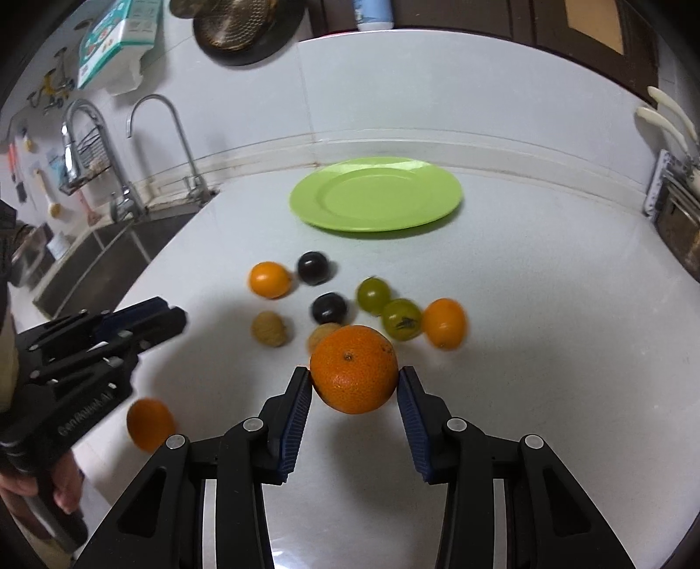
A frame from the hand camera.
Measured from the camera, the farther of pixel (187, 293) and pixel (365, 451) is pixel (187, 293).
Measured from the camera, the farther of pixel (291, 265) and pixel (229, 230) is pixel (229, 230).
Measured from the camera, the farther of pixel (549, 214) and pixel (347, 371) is pixel (549, 214).
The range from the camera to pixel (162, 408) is 14.4 cm.
